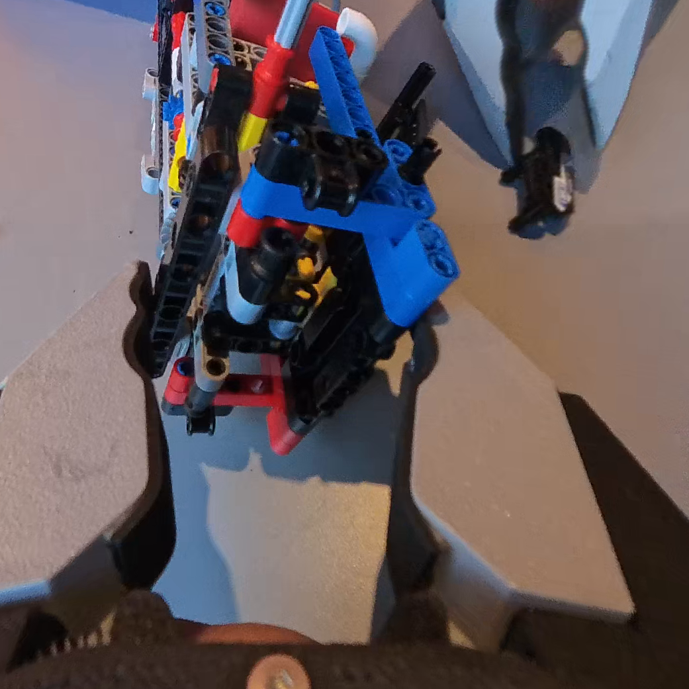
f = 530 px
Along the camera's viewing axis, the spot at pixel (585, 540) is 7 centimetres out.
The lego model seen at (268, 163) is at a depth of 9 centimetres.
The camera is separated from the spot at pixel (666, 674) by 6 centimetres.
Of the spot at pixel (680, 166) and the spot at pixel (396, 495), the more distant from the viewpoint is the spot at pixel (680, 166).
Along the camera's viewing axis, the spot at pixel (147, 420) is 8 centimetres out.
